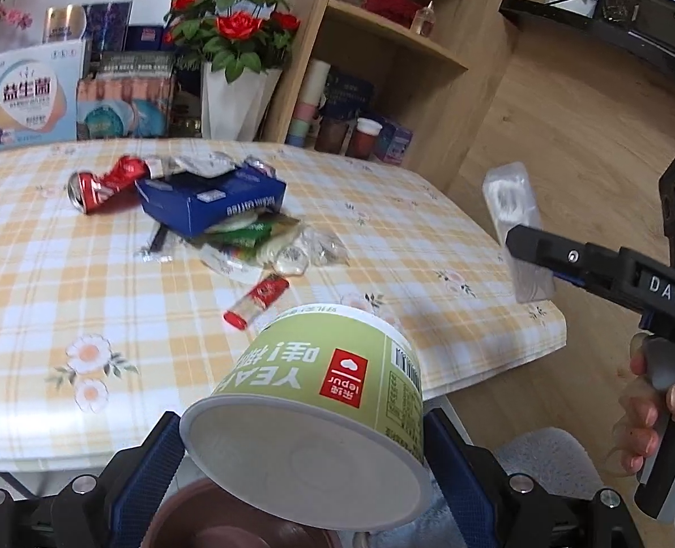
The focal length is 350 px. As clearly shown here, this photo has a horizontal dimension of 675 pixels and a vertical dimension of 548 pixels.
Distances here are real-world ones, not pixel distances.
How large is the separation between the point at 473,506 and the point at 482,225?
0.94 metres

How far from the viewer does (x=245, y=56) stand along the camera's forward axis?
0.53 meters

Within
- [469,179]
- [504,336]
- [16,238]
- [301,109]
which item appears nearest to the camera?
[16,238]

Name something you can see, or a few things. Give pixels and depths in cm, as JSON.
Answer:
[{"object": "crushed red can", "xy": [106, 186], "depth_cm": 32.9}, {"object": "small red packet", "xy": [256, 302], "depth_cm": 32.1}, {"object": "blue carton", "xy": [213, 200], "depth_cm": 35.0}, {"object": "green paper noodle cup", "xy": [321, 412], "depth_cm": 7.7}, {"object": "box", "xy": [514, 197], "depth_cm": 17.2}]

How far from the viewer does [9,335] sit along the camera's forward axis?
19.2 centimetres

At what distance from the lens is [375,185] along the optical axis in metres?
0.71

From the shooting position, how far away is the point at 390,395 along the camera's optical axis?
0.299 feet

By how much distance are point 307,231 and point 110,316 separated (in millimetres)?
279

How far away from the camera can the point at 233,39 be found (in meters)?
0.49

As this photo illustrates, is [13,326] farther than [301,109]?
No

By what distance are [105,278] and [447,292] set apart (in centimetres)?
42.0

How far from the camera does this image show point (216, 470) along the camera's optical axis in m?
0.11

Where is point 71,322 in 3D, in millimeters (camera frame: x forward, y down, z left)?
(231, 35, 224)

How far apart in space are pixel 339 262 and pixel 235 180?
166 mm

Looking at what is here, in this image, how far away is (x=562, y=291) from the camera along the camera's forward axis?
0.69m

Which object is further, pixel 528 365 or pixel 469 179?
pixel 469 179

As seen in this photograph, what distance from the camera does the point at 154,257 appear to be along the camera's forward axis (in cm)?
32.8

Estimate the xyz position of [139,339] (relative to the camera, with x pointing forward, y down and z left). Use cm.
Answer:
(24.7, 5.0, 16.0)
